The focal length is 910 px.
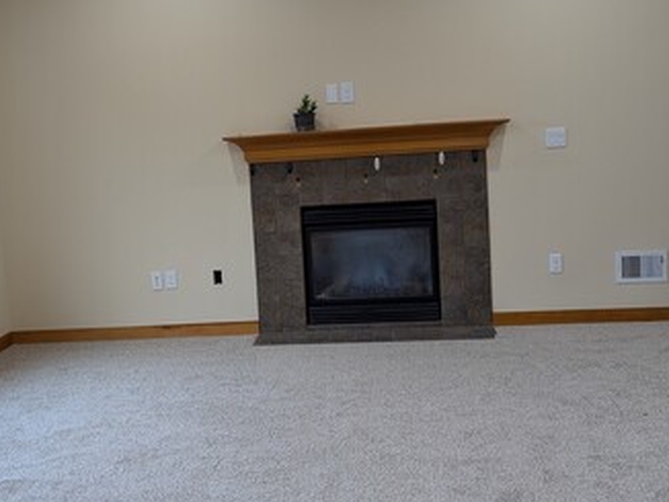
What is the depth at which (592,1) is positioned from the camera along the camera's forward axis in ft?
16.9

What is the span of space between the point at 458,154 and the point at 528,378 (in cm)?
144

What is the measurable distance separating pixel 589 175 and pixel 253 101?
78.0 inches

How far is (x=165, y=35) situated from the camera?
5279mm

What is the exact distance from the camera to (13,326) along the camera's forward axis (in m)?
5.57

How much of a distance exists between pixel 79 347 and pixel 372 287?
70.8 inches

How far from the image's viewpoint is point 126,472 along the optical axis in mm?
3459

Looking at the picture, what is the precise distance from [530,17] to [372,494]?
3.11m

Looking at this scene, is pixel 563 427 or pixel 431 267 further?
pixel 431 267

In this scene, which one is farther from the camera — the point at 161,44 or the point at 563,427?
the point at 161,44

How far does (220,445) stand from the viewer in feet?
12.1

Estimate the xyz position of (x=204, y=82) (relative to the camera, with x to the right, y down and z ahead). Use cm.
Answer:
(-77, -100, 531)

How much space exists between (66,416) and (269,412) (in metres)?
0.94

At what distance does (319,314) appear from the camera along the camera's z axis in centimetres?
545

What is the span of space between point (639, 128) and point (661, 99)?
20 centimetres

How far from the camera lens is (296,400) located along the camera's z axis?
4246 mm

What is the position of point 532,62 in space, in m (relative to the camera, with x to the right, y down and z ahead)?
(1.12, -1.07, 5.21)

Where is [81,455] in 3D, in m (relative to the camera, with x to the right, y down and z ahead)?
(-1.02, 0.83, 3.64)

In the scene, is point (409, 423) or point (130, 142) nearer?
point (409, 423)

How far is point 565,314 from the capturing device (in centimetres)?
540

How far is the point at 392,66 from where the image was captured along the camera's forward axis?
5243 mm
